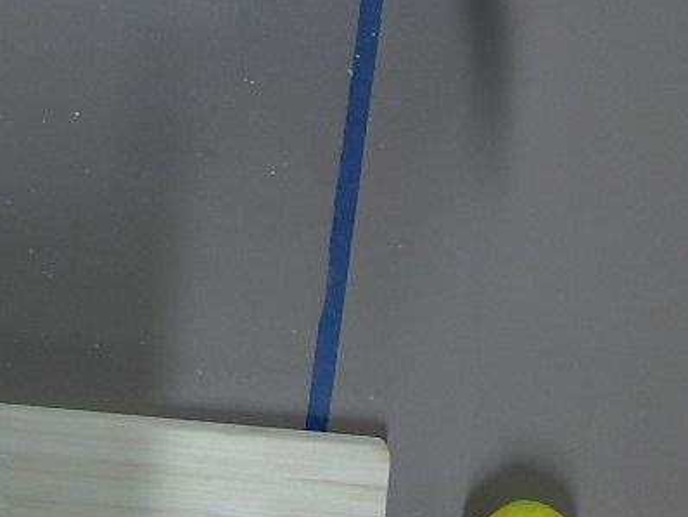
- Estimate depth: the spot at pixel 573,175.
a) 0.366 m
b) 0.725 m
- a) 0.366 m
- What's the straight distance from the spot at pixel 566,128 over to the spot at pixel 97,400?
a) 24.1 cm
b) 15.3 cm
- a) 24.1 cm
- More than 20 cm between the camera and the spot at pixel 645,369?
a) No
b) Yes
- b) Yes
